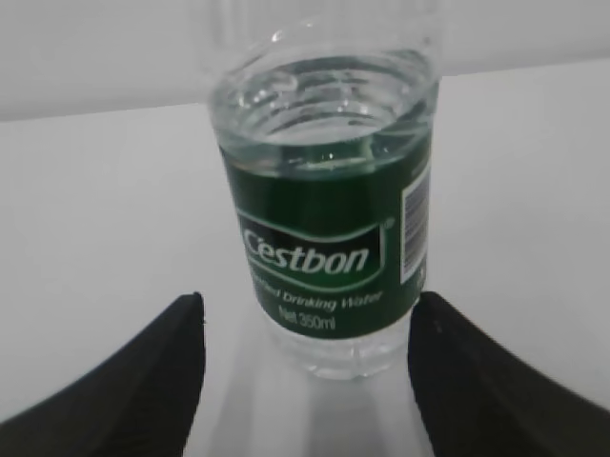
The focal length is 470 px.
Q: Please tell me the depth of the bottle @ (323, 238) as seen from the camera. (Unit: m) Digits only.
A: 0.114
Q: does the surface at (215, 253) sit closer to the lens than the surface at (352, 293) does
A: no
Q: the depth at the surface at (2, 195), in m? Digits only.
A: 0.283
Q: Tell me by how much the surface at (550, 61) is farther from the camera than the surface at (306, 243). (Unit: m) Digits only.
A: 0.245
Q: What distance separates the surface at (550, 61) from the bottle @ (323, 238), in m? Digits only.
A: 0.329
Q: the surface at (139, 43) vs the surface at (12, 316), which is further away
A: surface at (139, 43)
